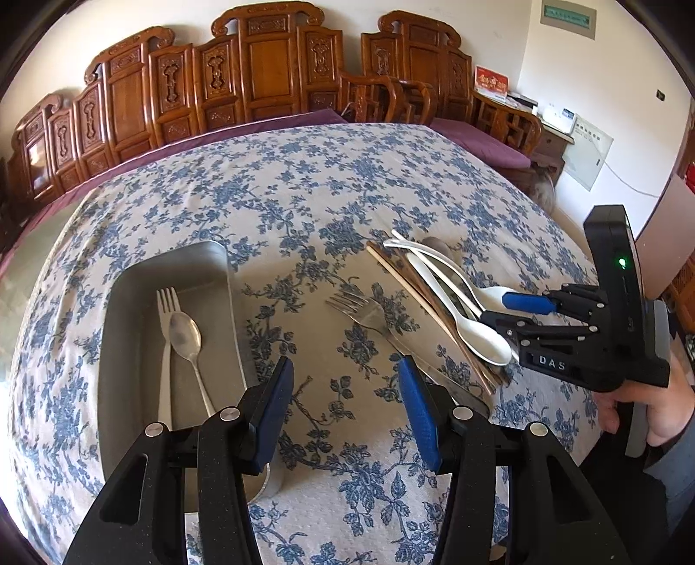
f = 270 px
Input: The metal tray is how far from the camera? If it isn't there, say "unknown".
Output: 18.1 cm
